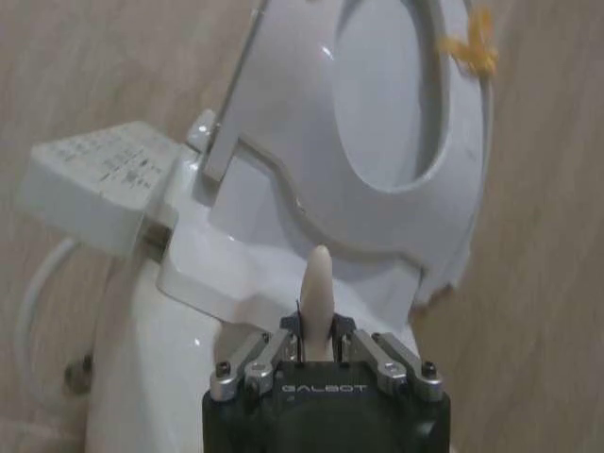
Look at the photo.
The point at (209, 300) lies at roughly 330mm from the camera.
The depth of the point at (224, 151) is 370mm.
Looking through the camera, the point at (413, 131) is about 521mm away.
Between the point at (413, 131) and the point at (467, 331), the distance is 438mm.
